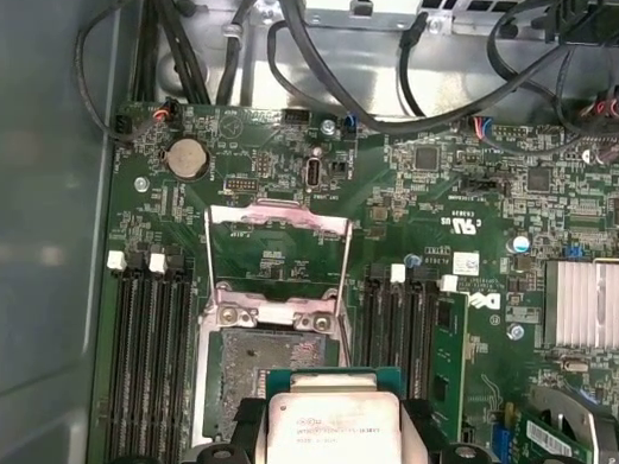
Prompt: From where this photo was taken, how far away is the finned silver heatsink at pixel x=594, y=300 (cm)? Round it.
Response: I'd say 22 centimeters.

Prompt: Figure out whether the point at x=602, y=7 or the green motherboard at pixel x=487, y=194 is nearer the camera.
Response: The point at x=602, y=7 is nearer the lens.

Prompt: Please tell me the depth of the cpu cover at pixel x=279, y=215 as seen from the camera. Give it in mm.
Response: It's about 241 millimeters away.

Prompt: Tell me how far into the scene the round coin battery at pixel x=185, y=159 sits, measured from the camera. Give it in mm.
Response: Its depth is about 239 millimeters.

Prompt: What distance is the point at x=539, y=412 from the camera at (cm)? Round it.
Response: The camera is 20 centimeters from the point at x=539, y=412.

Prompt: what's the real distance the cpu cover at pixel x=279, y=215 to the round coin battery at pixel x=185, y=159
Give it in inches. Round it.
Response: It comes to 2 inches.

